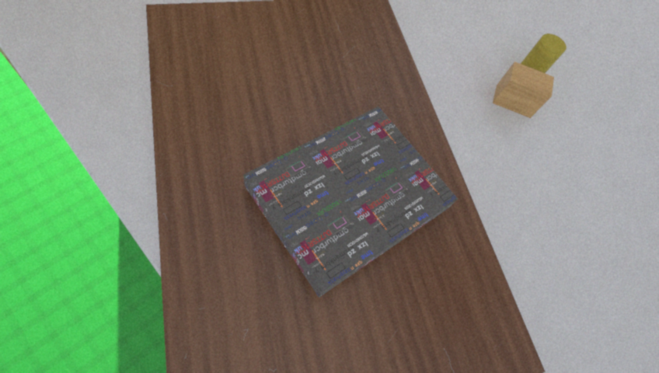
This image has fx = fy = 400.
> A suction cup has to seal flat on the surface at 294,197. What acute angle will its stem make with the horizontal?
90°
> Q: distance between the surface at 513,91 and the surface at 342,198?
0.226 m
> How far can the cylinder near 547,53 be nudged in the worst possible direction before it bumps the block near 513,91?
0.027 m
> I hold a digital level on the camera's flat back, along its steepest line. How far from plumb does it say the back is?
62°
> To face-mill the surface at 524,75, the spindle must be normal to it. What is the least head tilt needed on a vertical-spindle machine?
0°
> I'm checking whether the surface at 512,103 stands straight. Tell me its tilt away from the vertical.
0°
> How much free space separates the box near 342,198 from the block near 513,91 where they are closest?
0.133 m
